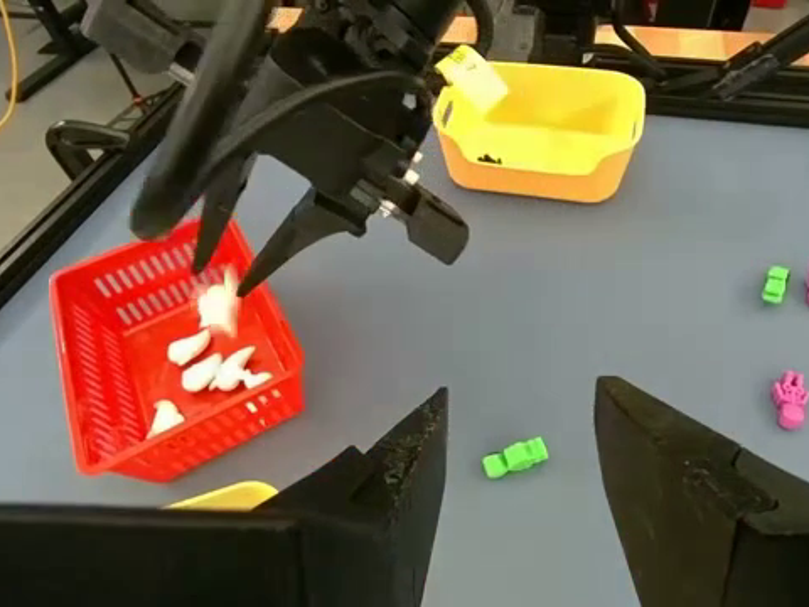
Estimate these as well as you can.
How much lateral travel brings the tool tip in line with the red basket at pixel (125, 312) (cm)?
Something like 23.2 cm left.
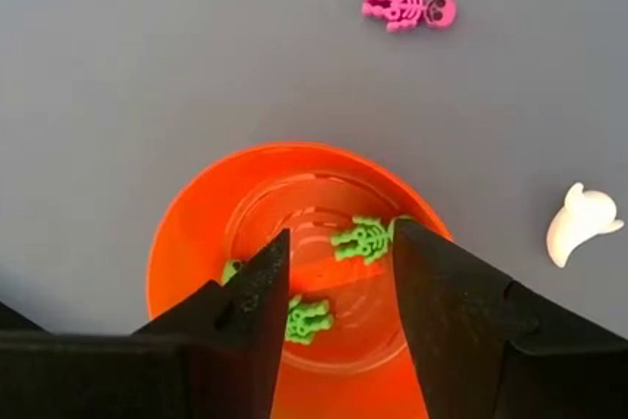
How much lateral travel brings the tool tip in line with the orange bowl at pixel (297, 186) (cm)?
Something like 0.6 cm left.
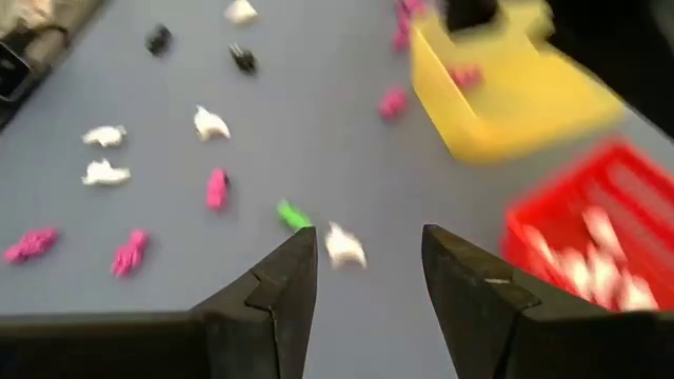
How much lateral travel brings the tool tip in line with the yellow bin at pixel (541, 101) (cm)?
Something like 18.5 cm right.
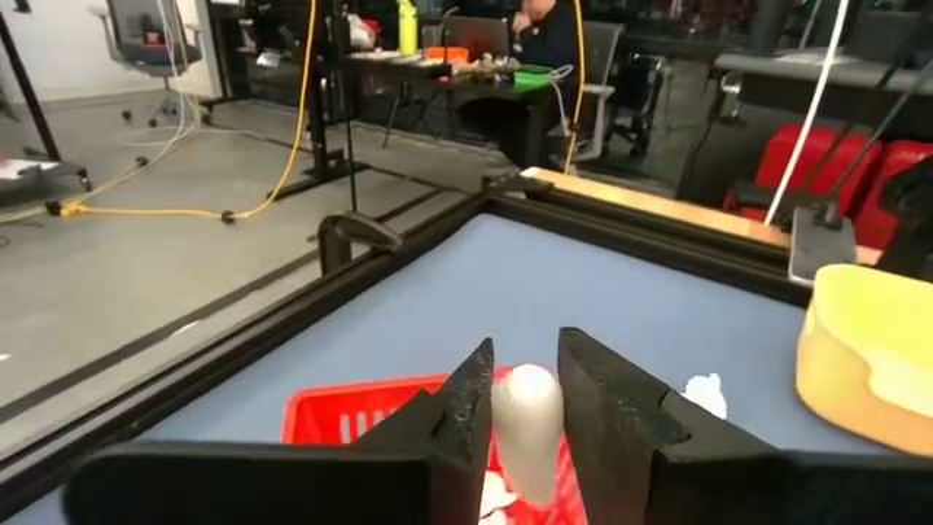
How much lateral travel brings the tool tip in line with the small white ghost at pixel (704, 387) (cm)?
Something like 12.8 cm right.
